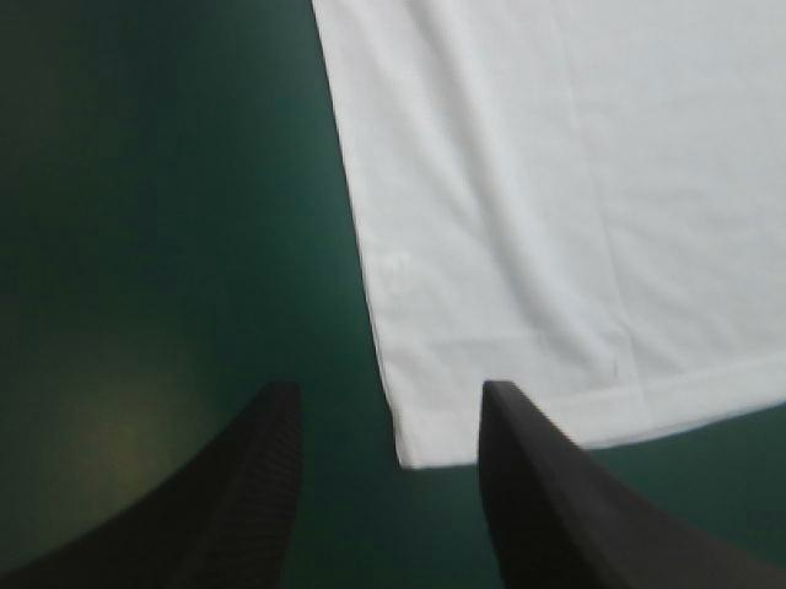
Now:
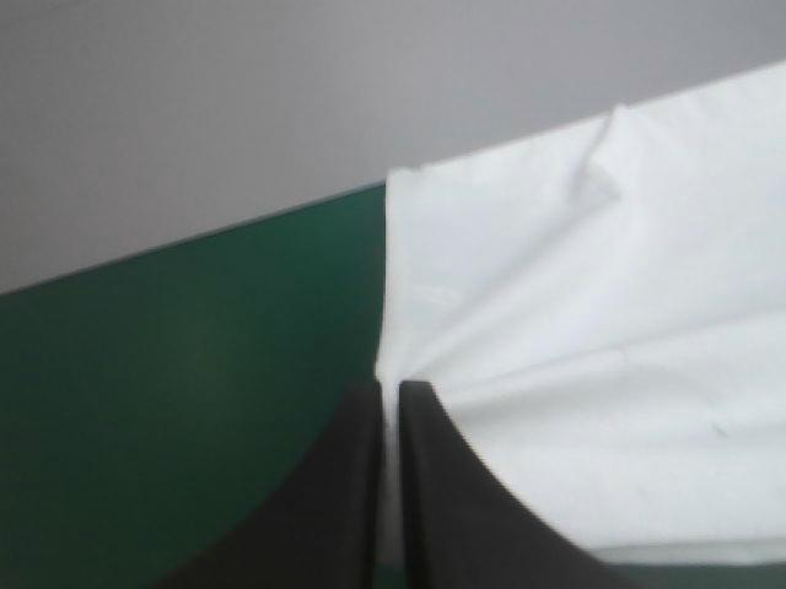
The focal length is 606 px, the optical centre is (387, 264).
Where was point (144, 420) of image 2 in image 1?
out of view
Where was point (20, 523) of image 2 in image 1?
out of view
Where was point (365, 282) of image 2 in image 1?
out of view
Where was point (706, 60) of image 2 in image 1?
out of view
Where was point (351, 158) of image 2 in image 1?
out of view
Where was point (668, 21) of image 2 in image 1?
out of view
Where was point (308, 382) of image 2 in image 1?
out of view
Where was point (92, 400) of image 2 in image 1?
out of view
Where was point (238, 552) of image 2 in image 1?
on the gripper
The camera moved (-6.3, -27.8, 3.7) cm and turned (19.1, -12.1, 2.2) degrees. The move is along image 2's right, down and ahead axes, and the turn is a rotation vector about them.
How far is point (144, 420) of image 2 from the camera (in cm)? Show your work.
Same point in image 1: out of view, so can't triangulate
Depth ≈ 42.9 cm
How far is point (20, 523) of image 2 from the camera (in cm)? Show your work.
Same point in image 1: out of view, so can't triangulate
Depth ≈ 41.1 cm
